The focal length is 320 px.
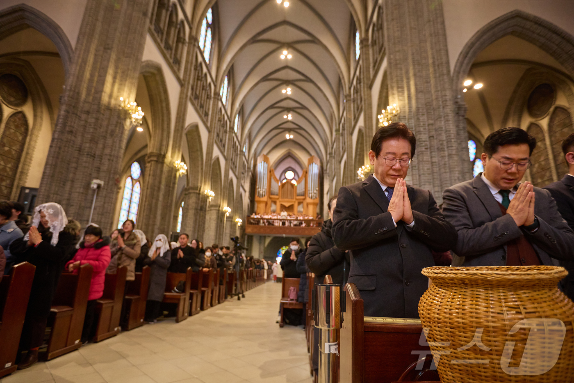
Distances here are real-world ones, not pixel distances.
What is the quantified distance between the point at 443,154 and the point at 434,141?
1.43ft

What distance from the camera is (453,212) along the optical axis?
1.71 m

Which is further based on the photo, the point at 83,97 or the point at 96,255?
the point at 83,97

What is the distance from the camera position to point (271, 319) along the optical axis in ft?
21.1

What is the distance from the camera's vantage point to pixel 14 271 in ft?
9.46

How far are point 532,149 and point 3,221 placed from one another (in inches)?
179

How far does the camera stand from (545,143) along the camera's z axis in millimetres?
10531

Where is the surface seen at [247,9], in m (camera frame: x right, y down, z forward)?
(-2.09, -9.50, 16.70)

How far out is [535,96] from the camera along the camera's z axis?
1105 cm

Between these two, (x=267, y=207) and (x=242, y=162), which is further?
(x=267, y=207)

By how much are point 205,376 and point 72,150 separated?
626 cm

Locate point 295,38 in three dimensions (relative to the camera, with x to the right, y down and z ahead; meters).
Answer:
(0.54, -9.30, 19.48)

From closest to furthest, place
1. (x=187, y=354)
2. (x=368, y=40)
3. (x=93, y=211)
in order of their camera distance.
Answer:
(x=187, y=354), (x=93, y=211), (x=368, y=40)

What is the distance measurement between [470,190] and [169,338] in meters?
4.36

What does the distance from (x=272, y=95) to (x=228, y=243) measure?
40.1 feet

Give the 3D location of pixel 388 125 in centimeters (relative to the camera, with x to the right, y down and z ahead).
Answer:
(49, -32, 154)

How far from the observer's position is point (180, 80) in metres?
12.3

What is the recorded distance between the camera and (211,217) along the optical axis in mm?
19312

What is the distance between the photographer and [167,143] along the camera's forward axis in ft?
37.7

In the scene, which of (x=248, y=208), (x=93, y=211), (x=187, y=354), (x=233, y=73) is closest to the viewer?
(x=187, y=354)

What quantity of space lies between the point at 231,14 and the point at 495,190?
18115 mm

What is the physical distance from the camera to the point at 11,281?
9.37 ft

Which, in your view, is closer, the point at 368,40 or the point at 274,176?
the point at 368,40
